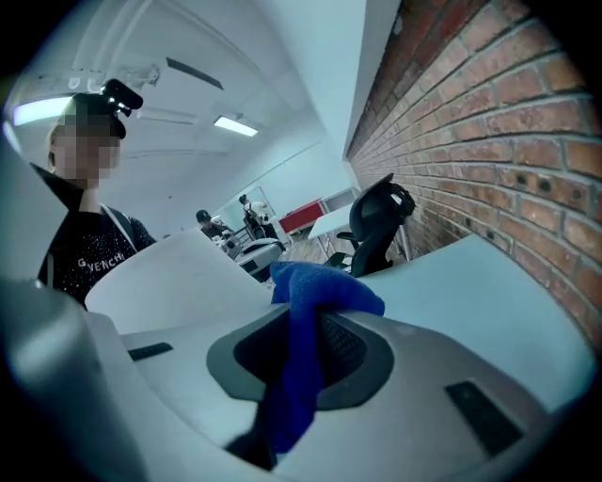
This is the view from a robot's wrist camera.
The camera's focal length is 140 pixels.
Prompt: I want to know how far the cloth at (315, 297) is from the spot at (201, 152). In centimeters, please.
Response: 485.0 cm

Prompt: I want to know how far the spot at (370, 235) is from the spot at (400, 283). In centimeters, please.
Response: 17.7 cm

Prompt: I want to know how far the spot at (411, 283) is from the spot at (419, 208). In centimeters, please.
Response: 63.9 cm

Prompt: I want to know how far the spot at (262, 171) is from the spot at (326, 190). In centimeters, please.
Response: 203.8 cm

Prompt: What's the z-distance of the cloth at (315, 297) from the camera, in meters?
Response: 0.095 m

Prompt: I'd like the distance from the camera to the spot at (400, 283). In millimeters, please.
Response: 374 mm

